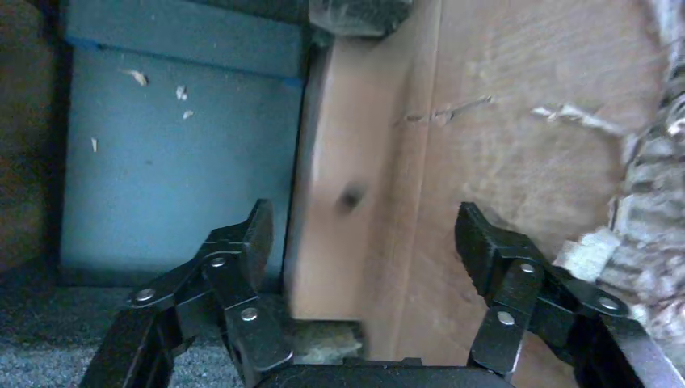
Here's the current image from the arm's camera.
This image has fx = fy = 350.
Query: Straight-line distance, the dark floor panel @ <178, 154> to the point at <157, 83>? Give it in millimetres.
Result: Approximately 54 millimetres.
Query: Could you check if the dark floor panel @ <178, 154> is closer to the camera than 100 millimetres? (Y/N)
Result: N.
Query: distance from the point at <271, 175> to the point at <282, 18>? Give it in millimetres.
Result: Approximately 120 millimetres.
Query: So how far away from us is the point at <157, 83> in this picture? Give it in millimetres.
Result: Approximately 262 millimetres.
